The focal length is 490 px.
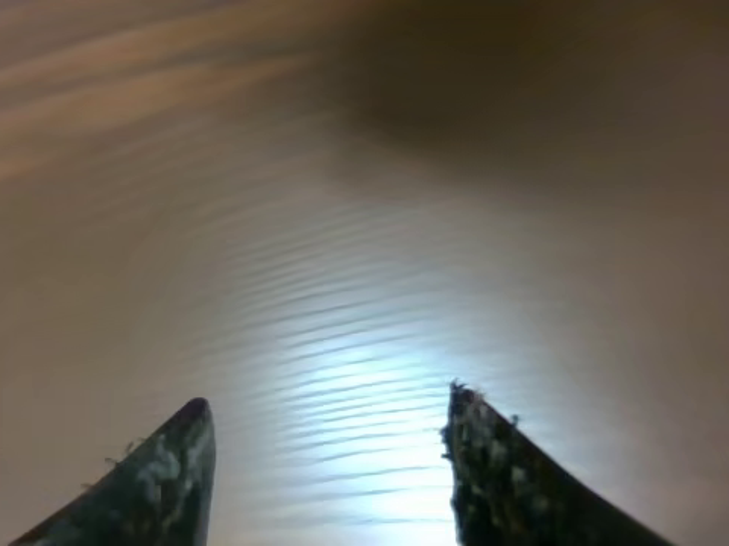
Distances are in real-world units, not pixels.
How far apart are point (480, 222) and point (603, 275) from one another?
43mm

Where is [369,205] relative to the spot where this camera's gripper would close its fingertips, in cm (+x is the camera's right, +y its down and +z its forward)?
(1.0, -5.7, 7.2)

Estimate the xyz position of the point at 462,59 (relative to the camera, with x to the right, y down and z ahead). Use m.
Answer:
(0.030, -0.066, 0.155)

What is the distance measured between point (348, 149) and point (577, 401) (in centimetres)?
11.7

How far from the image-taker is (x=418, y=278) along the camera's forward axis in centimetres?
17.1

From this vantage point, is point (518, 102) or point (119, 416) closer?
point (518, 102)

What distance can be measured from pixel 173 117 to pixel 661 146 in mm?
156

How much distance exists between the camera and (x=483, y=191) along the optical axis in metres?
0.16

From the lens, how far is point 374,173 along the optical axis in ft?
0.54

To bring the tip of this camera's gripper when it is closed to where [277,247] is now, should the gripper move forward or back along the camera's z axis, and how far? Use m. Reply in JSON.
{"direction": "forward", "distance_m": 0.078}

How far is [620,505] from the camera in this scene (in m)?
0.18

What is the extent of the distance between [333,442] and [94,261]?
115mm

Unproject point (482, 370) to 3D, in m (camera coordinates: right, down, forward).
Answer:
(0.041, 0.034, 0.177)

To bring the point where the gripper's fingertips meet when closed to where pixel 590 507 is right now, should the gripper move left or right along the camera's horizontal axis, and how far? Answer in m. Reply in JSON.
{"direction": "right", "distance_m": 0.036}

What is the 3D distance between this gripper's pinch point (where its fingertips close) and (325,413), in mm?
93

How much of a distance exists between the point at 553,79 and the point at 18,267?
20.4 centimetres

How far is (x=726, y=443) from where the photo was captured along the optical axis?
0.575 ft

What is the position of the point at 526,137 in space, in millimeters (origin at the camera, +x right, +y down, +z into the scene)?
(50, -42, 158)

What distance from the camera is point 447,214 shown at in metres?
0.17

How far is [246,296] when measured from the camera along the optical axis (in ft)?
0.58

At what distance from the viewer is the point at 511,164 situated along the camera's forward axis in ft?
0.53

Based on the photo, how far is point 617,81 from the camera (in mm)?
153

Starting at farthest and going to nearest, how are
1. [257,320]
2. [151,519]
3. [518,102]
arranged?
1. [257,320]
2. [518,102]
3. [151,519]

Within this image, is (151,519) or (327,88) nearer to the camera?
(151,519)

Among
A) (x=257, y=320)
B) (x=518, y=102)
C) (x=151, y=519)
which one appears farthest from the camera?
(x=257, y=320)

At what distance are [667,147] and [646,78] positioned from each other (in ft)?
0.07

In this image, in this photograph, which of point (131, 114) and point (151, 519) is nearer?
point (151, 519)
